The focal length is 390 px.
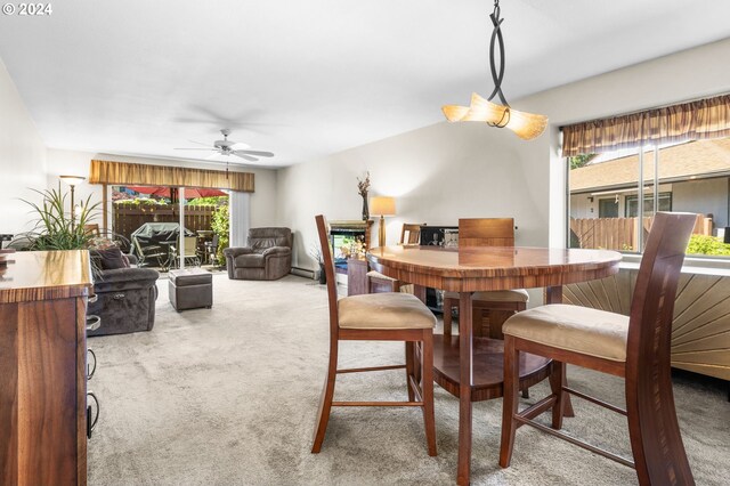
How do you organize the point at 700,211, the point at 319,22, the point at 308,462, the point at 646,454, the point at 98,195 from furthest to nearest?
the point at 98,195 > the point at 700,211 > the point at 319,22 > the point at 308,462 > the point at 646,454

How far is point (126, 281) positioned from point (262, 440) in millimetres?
2525

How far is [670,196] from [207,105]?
435 centimetres

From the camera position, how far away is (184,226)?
7613 millimetres

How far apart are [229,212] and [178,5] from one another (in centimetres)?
620

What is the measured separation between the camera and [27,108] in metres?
4.10

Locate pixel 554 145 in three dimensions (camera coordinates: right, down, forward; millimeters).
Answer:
(1797, -923, 3645)

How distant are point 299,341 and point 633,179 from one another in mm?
3226

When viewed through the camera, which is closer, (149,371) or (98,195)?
(149,371)

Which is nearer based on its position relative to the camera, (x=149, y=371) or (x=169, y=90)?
(x=149, y=371)

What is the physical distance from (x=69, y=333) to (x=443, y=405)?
5.80 feet

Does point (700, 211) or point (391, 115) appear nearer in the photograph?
point (700, 211)

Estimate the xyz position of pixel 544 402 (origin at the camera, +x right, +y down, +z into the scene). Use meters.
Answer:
(0.82, 0.72, 1.75)

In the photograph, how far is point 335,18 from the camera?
236 centimetres

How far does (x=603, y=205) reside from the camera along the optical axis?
3508 mm

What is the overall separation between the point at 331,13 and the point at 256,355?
243 centimetres

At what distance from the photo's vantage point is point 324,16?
233 cm

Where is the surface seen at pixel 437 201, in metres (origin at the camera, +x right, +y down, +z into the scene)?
(0.89, -0.51, 4.73)

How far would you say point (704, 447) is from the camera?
1736 mm

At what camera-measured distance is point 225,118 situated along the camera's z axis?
4.50 meters

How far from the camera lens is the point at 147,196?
7.54 meters

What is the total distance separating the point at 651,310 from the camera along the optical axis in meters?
1.28

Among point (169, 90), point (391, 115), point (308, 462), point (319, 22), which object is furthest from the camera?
point (391, 115)
